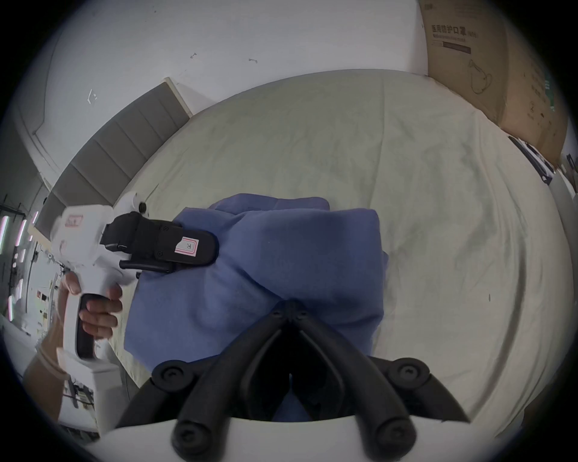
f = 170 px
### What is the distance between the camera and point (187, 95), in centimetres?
79.0 centimetres

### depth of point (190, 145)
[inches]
16.3 inches

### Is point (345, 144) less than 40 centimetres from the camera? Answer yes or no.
Yes

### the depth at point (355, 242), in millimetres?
114 millimetres

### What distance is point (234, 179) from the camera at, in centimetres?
22.6 centimetres

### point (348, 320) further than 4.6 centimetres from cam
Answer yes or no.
Yes

